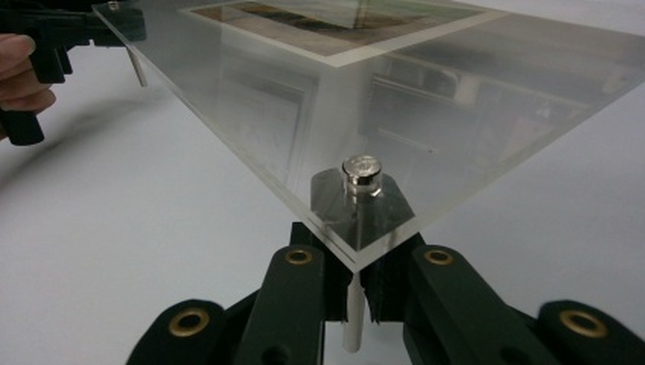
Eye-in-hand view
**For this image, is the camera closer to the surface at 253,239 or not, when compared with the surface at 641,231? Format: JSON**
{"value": false}

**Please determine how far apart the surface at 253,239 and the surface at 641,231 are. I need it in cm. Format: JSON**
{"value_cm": 15.3}

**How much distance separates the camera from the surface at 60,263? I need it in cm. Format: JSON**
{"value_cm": 19.3}

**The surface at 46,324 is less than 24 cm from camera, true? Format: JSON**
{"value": true}

